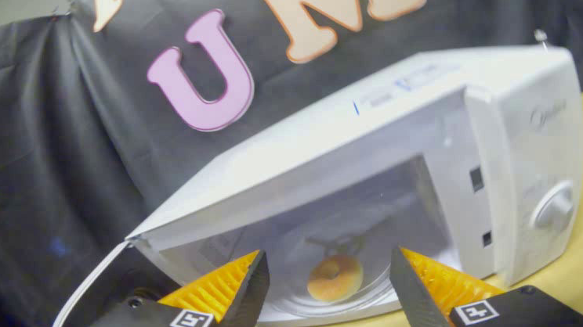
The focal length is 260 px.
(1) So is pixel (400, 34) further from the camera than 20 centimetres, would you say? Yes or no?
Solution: yes
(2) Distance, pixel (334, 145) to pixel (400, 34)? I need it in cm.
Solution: 47.7 centimetres
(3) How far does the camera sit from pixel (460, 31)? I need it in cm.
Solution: 41.0 centimetres or so.
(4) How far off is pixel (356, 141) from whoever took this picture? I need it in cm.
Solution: 15.2 centimetres, roughly.
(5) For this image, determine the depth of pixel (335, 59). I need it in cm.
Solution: About 50.4 centimetres.
